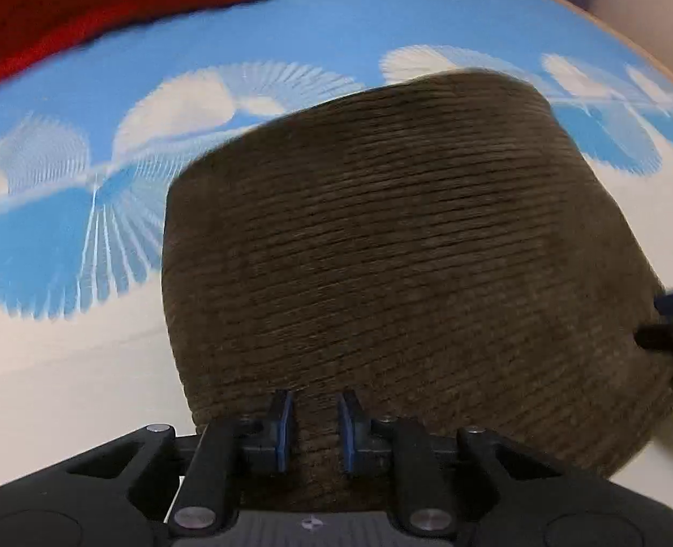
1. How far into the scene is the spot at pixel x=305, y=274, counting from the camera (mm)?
168
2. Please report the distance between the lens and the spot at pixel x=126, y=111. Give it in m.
0.383
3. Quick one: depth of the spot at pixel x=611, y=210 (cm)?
22.5
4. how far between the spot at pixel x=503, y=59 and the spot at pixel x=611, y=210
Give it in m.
0.434
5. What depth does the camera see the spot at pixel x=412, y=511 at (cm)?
6.0
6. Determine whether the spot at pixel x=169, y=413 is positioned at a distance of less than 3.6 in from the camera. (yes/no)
No.
